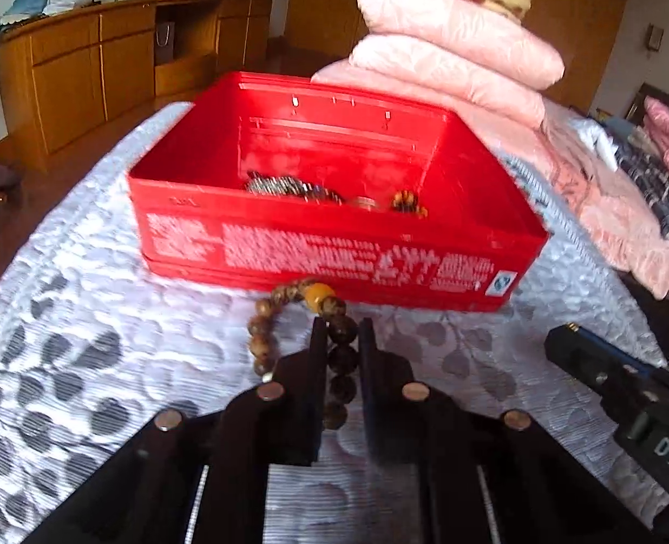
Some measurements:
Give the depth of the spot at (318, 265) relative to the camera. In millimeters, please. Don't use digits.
one hundred seventy-six millimetres
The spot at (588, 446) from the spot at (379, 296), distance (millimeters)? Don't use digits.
one hundred seventy-two millimetres
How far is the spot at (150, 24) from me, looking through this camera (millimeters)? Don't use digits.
one thousand one hundred fifty-nine millimetres
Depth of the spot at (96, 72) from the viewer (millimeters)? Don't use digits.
one thousand twenty millimetres
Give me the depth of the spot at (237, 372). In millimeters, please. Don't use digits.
one hundred fifty-six millimetres
